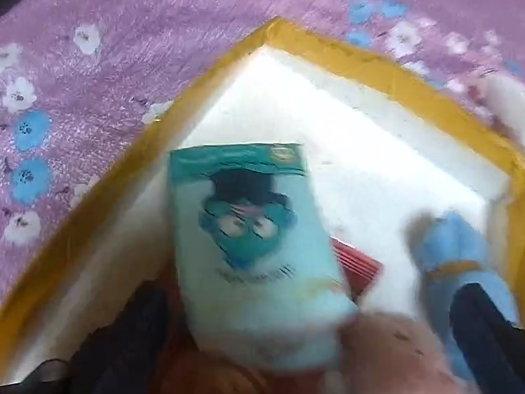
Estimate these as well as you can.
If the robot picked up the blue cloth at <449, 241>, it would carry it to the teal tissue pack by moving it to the left in the frame.
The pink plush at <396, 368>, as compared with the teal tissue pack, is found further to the right in the image.
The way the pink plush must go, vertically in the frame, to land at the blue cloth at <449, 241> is up.
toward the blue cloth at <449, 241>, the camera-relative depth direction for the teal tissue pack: farther
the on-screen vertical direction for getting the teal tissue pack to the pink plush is down
